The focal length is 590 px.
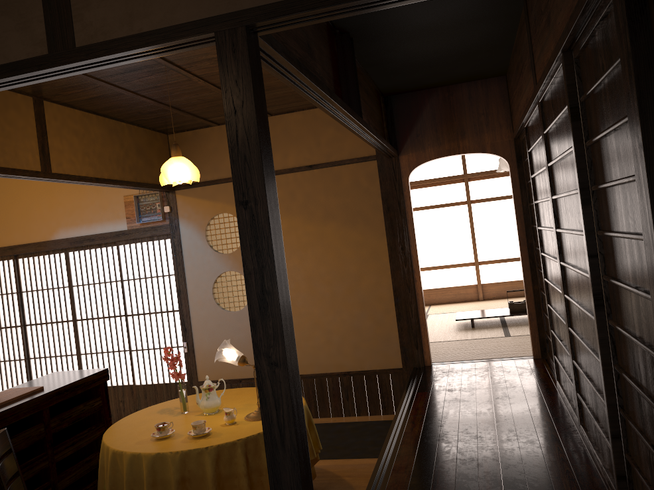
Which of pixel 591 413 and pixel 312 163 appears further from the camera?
pixel 312 163

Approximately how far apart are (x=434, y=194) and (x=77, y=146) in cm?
1016

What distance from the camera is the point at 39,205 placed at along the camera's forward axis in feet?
21.4

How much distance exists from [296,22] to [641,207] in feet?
3.78

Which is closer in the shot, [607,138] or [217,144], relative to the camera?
[607,138]

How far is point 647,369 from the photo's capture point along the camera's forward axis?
6.77ft

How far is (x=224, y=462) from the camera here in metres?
3.31

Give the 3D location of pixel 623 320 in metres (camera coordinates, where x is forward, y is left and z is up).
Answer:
(2.32, -1.17, -0.30)

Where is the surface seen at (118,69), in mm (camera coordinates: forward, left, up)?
(3898, 1392, 1168)

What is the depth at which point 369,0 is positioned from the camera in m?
1.71

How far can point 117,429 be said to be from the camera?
3836 millimetres

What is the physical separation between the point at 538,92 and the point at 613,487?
208cm

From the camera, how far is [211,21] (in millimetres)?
1808

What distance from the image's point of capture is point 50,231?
6.51 metres

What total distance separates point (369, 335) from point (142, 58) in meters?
4.16

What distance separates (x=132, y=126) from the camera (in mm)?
5482

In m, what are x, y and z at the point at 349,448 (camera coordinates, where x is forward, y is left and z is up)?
(4.91, -0.19, -1.69)

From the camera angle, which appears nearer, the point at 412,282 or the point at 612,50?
the point at 612,50

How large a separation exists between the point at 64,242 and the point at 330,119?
128 inches

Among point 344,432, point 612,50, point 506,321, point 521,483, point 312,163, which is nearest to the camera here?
point 612,50

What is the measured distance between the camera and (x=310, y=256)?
581 cm

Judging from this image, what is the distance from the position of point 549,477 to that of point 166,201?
4531 mm

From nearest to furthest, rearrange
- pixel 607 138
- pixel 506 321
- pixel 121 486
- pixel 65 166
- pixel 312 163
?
1. pixel 607 138
2. pixel 121 486
3. pixel 65 166
4. pixel 312 163
5. pixel 506 321
